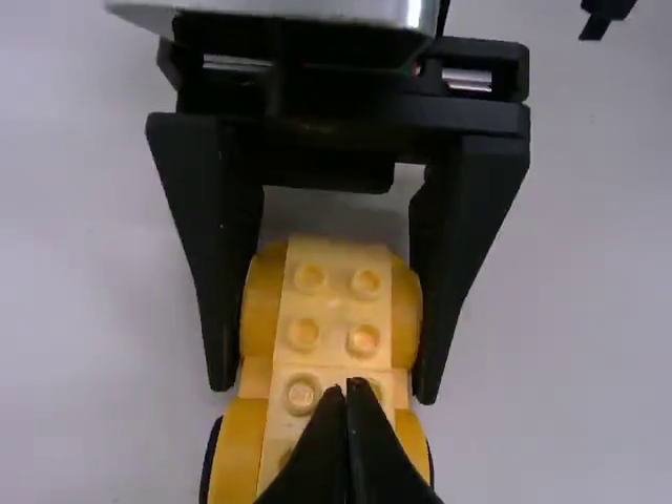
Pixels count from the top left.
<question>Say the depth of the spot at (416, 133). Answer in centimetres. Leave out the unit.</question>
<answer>10.6</answer>
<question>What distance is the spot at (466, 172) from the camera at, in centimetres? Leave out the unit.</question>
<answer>10.4</answer>
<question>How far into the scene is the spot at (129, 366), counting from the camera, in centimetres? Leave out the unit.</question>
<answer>13.7</answer>
